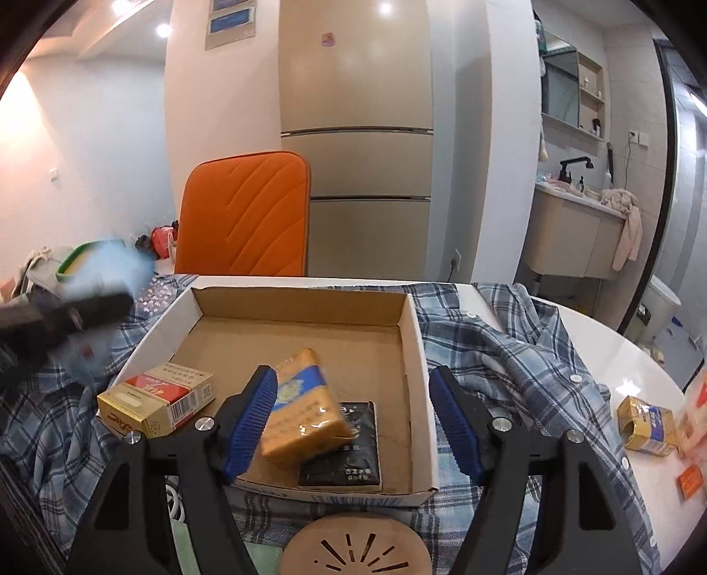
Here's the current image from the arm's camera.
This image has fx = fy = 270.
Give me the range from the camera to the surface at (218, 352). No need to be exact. 9 in.
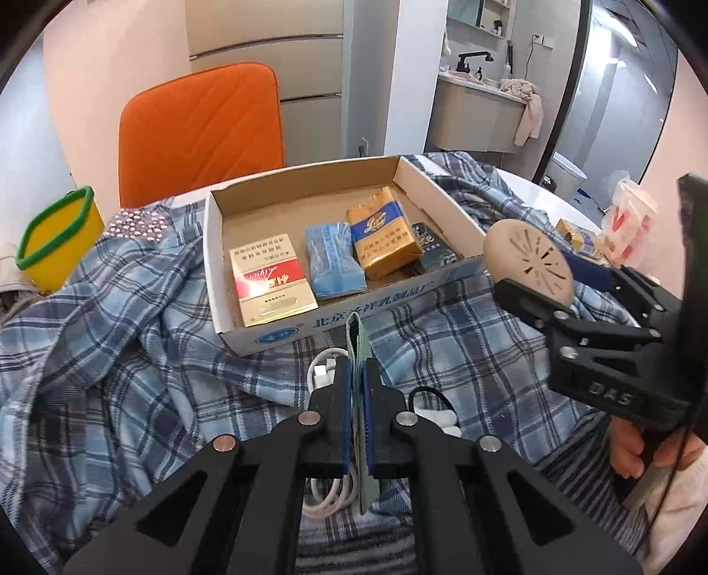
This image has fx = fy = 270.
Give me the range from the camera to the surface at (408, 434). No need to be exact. 3 in.
